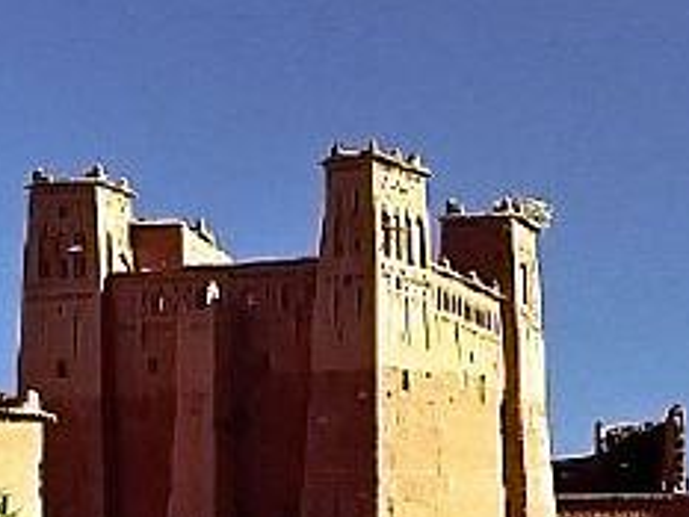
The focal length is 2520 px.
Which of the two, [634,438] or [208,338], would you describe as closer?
[208,338]

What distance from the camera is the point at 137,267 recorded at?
46.1 m

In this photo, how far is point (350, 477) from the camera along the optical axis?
141ft

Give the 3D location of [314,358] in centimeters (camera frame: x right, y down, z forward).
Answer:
(-51, 173, 4345)

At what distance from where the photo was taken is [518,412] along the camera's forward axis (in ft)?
157

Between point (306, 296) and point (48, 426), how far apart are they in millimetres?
5116

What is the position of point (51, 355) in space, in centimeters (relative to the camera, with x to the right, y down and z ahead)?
(-518, 174, 4502)

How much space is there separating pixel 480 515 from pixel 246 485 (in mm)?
4339

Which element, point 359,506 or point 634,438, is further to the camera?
point 634,438

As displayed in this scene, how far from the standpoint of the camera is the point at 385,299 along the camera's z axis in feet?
142

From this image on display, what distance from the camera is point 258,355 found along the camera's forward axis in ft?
147

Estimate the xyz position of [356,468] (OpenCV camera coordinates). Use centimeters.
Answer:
(20, 359, 4298)

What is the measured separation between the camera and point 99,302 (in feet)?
147

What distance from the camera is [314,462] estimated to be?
142 ft

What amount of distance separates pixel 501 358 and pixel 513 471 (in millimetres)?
2150

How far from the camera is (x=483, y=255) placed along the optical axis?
48823mm

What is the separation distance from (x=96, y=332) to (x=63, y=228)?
200 centimetres

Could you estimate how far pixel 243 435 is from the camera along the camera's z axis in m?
44.7

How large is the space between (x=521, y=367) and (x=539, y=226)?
10.3ft

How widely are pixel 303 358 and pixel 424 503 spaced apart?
3.31 meters

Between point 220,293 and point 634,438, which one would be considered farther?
point 634,438
